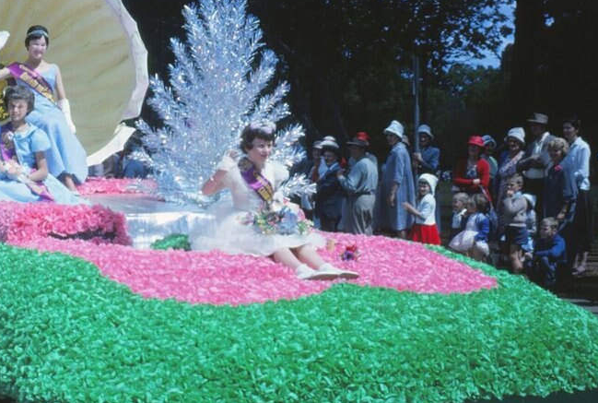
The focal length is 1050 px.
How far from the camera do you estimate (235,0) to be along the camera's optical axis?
9321mm

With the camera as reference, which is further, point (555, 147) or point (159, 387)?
point (555, 147)

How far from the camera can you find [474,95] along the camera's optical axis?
5969 cm

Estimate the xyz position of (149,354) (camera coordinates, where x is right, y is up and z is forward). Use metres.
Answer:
(-0.70, -0.72, 4.89)

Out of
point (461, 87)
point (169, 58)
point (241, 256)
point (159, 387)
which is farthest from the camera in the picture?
point (461, 87)

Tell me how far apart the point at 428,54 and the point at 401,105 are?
37204 millimetres

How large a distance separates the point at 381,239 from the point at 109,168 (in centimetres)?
820

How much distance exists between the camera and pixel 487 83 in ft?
200

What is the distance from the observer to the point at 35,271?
5821 mm

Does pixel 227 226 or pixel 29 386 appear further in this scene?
pixel 227 226

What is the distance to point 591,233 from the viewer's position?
474 inches

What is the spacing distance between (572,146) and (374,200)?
7.42 feet

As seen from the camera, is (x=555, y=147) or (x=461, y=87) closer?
(x=555, y=147)

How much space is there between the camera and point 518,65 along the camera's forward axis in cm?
1641

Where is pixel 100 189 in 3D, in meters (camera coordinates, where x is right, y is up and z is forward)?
(-1.96, 0.12, 10.31)

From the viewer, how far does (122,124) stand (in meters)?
10.7

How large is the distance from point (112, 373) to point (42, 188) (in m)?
3.27

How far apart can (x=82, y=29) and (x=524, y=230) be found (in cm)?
501

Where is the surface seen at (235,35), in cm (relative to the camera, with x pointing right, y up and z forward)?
(-56, 145, 921)

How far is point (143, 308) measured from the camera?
17.6ft

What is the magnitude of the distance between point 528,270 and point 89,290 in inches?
290

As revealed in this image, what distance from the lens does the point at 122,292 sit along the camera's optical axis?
5.57 metres

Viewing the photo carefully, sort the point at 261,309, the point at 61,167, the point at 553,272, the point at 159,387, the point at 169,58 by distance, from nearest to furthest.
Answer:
the point at 159,387, the point at 261,309, the point at 61,167, the point at 553,272, the point at 169,58
